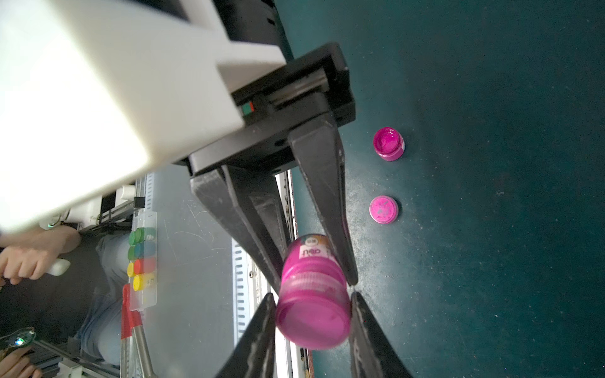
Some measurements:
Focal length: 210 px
Q: When the small pink plastic paint jar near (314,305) is moved to the lid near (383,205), is the motion up or down in the image?
(a) up
(b) down
A: (a) up
Q: Seen from the camera, does the small pink plastic paint jar have to move closer or farther to get over to the lid?
(a) farther
(b) closer
A: (a) farther
Q: Does the small pink plastic paint jar have a width smaller than 2 inches?
(a) No
(b) Yes
A: (b) Yes
